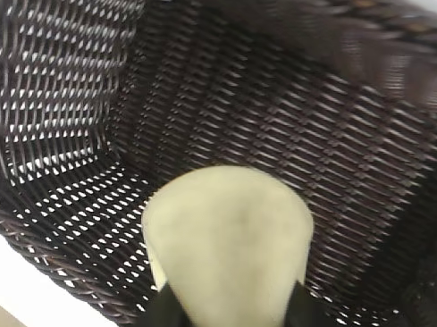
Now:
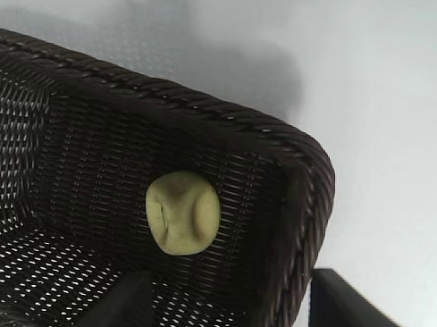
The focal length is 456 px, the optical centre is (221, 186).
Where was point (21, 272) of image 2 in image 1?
[99, 223]
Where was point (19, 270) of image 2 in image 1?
[96, 220]
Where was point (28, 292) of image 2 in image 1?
[107, 254]
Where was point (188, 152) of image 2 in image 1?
[332, 98]
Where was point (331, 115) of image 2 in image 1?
out of view
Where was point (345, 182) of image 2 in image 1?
out of view
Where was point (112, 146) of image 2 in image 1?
[225, 76]
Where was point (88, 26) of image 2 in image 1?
out of view
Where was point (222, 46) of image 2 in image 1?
out of view
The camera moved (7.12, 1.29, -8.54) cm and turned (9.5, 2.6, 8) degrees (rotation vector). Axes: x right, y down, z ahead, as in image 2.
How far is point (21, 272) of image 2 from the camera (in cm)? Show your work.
In image 1: (99, 223)
Lens distortion: small
With the camera's turn undone = (99, 223) rotated by (-9.5, -2.6, -8) degrees = (84, 321)
Parallax in x = 84 - 21 = 63 px
Pixels from centre = 84 - 221 = -137 px
Depth = (focal length * move right - pixels from centre * move ahead) / parallax = (456 * 7.12 - (-137) * (-8.54)) / 63 = (3246.72 - 1169.98) / 63 = 2076.74 / 63 = 33.0 cm
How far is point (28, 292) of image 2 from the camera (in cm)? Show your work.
In image 1: (107, 254)
Lens distortion: small
With the camera's turn undone = (107, 254) rotated by (-9.5, -2.6, -8) degrees = (96, 353)
Parallax in x = 96 - 28 = 68 px
Pixels from centre = 96 - 221 = -125 px
Depth = (focal length * move right - pixels from centre * move ahead) / parallax = (456 * 7.12 - (-125) * (-8.54)) / 68 = (3246.72 - 1067.5) / 68 = 2179.22 / 68 = 32.0 cm
